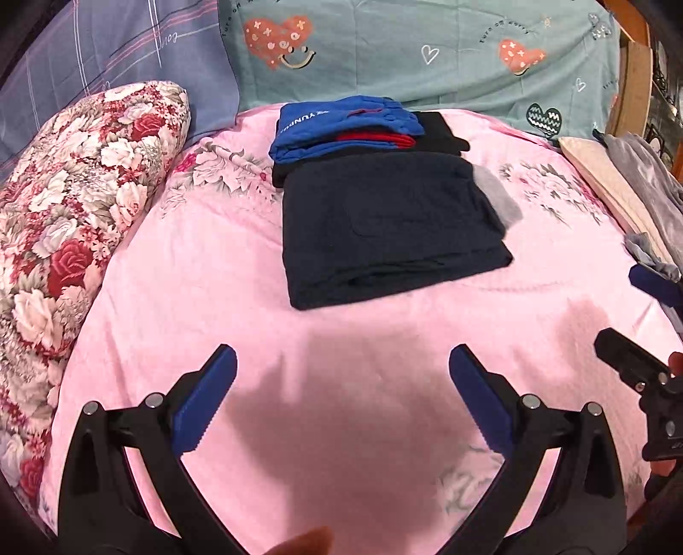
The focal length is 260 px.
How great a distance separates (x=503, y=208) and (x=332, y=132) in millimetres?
239

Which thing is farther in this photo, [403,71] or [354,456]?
[403,71]

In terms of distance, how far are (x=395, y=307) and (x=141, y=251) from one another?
0.32 metres

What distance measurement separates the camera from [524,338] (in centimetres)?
19.1

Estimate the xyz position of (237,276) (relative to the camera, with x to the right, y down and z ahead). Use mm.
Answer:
(-102, 5, 247)

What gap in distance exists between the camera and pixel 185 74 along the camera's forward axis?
36.6 centimetres

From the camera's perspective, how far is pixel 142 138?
0.30m

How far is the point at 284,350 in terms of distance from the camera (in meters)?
0.20

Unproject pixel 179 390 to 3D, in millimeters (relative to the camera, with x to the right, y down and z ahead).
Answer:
(-56, 41, 72)

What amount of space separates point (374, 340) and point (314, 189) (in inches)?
6.23

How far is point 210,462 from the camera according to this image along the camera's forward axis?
0.13 meters

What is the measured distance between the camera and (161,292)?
0.761 feet

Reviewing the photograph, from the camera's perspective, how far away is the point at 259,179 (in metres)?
0.35

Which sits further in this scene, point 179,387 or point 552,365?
point 552,365

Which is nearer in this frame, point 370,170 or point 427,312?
point 427,312

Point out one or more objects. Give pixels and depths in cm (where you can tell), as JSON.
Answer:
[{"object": "folded dark pants", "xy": [388, 226], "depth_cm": 22.5}, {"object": "flowered pillow", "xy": [72, 222]}, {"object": "pink bedspread", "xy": [205, 273], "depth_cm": 24.9}]

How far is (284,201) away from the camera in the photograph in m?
0.28

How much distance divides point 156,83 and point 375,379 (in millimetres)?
604
